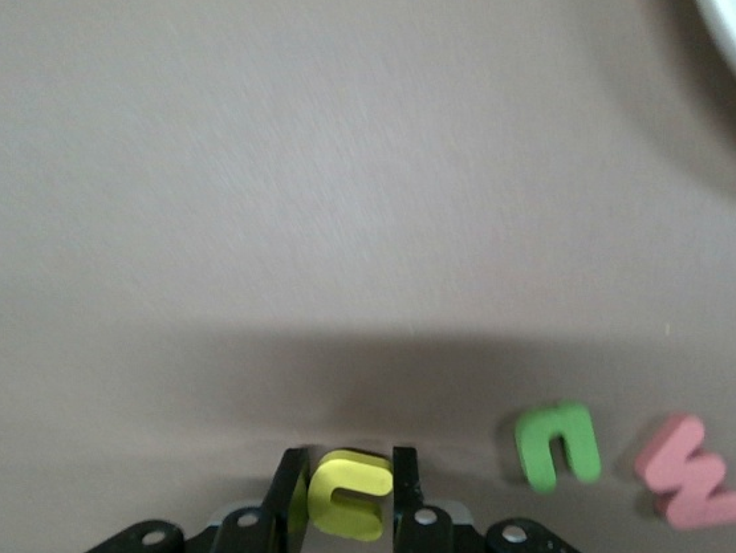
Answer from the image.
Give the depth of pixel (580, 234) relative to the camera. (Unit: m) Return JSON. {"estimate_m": 0.161}
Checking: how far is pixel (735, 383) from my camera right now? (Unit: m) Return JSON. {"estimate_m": 0.162}
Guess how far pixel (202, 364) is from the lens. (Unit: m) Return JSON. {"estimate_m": 0.164}
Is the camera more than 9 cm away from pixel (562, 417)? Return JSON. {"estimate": true}
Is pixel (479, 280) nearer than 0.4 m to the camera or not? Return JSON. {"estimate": true}
